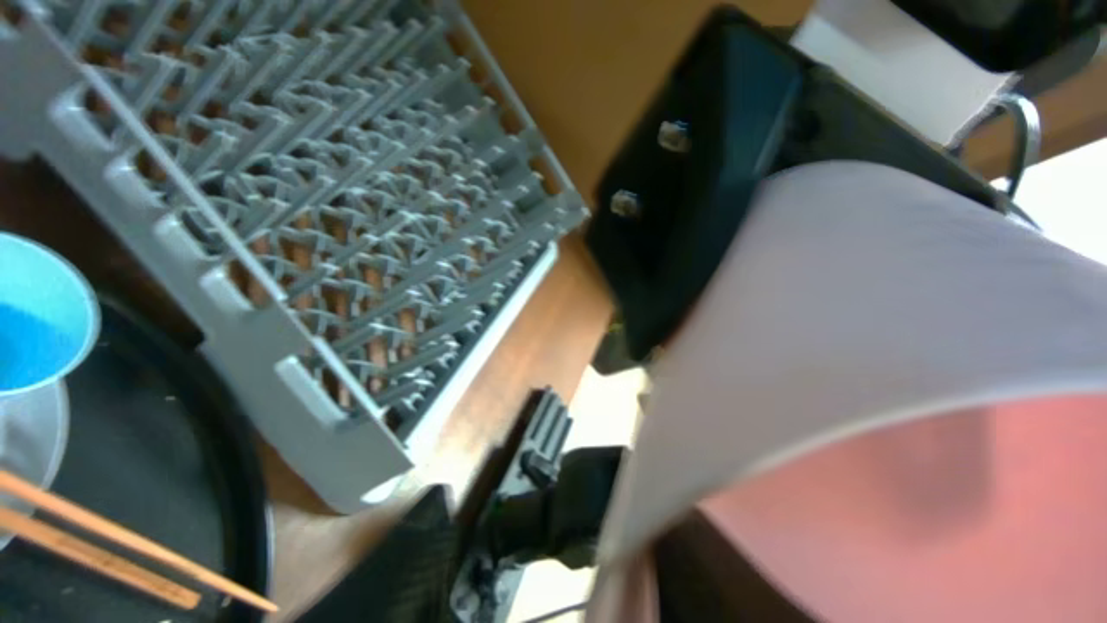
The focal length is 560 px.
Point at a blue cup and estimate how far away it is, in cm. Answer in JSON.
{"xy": [47, 300], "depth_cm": 26.8}
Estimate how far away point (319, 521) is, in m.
0.416
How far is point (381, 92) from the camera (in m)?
0.590
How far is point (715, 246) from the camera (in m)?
0.114
